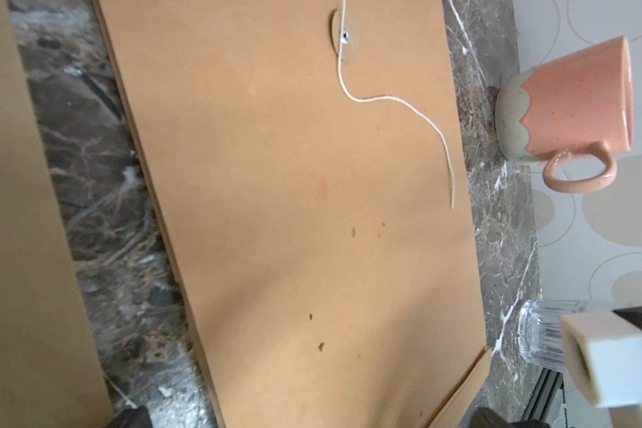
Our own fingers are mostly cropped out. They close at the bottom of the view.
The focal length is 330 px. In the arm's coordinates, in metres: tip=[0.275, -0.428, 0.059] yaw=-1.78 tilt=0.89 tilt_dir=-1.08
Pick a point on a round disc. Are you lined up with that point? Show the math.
Round disc: pixel (346, 53)
Where the gripper would land if lowered straight down: (230, 386)
Error right in the image ≈ 0.066 m
Error up in the image ≈ 0.147 m
Image right, in the arm's axes = (cos(yaw), sin(yaw)) = (cos(-1.78), sin(-1.78)) = (-0.208, -0.978)
Image up, in the arm's axes = (-sin(yaw), cos(yaw)) = (0.978, -0.208)
Move = error right * image right + error up * image up = 0.066 * (-0.208, -0.978) + 0.147 * (0.978, -0.208) = (0.130, -0.095) m
New position = tip + move = (0.275, -0.428) + (0.130, -0.095) = (0.405, -0.523) m
Distance to move = sqrt(0.130^2 + (-0.095)^2) = 0.161 m
Lined up (within 0.02 m)? 0.161 >= 0.02, so no
